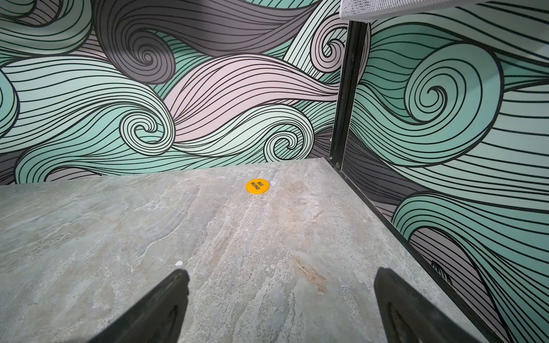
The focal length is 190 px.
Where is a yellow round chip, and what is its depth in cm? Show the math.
Position in the image: (257, 187)
Opposite edges: (245, 186), (269, 186)
Apparent span = 269 − 245 = 24 px
Actual span ≈ 5.1 cm
Depth = focal length × actual span ÷ apparent span = 190 × 5.1 ÷ 24 = 40.4 cm
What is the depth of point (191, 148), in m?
0.486
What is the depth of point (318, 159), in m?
0.515
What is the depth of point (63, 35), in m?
0.355
